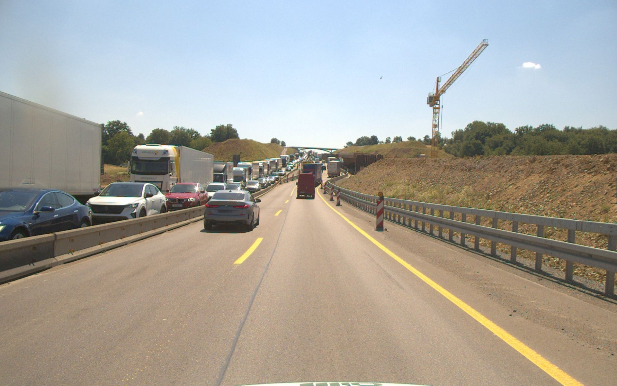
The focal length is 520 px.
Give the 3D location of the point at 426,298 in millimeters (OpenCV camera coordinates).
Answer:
(1670, 1524, 7665)

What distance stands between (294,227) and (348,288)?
41.7ft

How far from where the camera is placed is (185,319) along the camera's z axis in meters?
6.07

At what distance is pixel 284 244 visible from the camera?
1473 centimetres

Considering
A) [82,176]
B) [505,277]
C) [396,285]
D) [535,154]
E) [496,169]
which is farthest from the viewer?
[496,169]

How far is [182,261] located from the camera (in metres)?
10.9

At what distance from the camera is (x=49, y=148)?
1746 centimetres

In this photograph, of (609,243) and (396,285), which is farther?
(609,243)

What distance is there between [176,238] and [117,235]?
2741 millimetres

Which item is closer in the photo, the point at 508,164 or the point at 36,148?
the point at 36,148

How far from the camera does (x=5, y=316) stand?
6084 millimetres

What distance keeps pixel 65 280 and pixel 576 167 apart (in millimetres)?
25501

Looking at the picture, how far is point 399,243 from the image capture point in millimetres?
15978

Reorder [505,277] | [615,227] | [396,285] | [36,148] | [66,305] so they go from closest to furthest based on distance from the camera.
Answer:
1. [66,305]
2. [396,285]
3. [505,277]
4. [36,148]
5. [615,227]

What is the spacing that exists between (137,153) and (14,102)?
1760cm

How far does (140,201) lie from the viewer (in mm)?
17761

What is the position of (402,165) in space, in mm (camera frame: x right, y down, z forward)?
(12345, -3258, 72290)

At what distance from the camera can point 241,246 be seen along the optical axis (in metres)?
13.8

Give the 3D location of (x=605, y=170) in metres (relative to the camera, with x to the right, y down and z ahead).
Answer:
(13.36, -0.83, 23.72)

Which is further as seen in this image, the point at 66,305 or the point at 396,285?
the point at 396,285

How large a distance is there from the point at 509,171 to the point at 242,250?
26282mm

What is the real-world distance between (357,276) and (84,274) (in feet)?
15.7

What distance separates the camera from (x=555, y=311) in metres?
7.02
